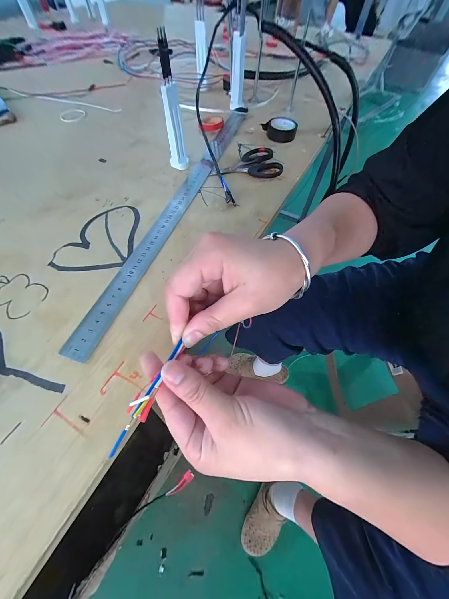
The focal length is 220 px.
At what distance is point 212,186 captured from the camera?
32.7 cm

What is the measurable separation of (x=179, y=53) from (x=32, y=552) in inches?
31.74

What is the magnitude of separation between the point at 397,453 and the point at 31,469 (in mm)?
288

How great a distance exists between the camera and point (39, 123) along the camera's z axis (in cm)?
39.9

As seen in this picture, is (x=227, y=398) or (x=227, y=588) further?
(x=227, y=588)

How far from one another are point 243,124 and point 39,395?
0.516m

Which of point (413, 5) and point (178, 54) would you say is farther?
point (413, 5)

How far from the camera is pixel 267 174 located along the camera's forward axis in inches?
13.36

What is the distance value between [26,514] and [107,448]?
57 millimetres

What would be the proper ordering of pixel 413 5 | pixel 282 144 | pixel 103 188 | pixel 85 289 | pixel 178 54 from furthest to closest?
pixel 413 5, pixel 178 54, pixel 282 144, pixel 103 188, pixel 85 289

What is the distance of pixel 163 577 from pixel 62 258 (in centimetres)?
93.6

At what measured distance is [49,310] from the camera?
22.1cm

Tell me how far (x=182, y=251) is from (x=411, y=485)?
0.969 ft

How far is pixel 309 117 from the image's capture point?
0.444 metres

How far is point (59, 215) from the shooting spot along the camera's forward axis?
28.9 centimetres

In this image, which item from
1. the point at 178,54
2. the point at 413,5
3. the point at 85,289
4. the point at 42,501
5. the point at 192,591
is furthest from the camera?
the point at 413,5

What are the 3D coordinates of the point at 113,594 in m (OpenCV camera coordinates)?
(-0.304, 0.811, 0.603)

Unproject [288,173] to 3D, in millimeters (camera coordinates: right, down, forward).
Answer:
(101, -199, 347)

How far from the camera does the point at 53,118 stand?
1.353 ft

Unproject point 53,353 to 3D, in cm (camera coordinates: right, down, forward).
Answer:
(-15.6, 4.9, 20.0)

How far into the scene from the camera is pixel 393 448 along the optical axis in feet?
0.617

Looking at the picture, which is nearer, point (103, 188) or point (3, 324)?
point (3, 324)

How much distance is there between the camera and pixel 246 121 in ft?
1.417
